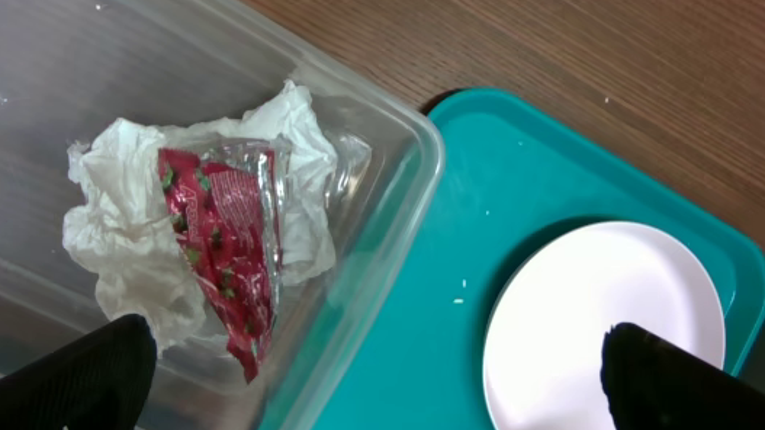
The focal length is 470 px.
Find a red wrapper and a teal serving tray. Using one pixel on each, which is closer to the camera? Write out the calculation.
Red wrapper: at (222, 188), depth: about 23.7 cm
Teal serving tray: at (532, 182), depth: about 32.9 cm
Comparison: 23.7 < 32.9
Closer to the camera: red wrapper
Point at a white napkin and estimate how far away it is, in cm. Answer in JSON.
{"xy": [119, 240], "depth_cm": 24.7}
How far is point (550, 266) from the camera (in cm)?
32.6
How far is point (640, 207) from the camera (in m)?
0.35
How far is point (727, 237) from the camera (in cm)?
35.4
